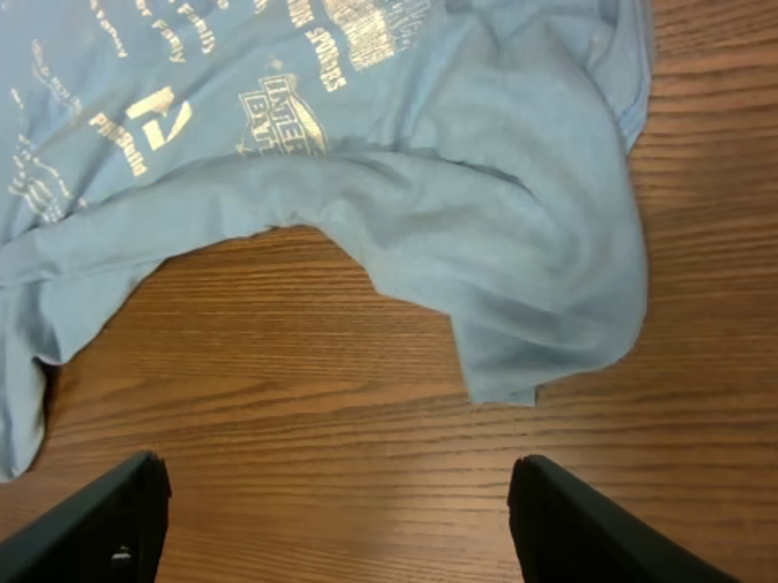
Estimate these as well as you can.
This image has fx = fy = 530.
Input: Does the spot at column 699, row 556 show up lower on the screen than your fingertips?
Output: Yes
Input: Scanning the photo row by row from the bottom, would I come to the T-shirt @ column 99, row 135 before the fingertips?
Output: No
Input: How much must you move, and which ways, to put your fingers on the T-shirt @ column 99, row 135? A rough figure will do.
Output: Left 7 in, up 1 in, forward 12 in
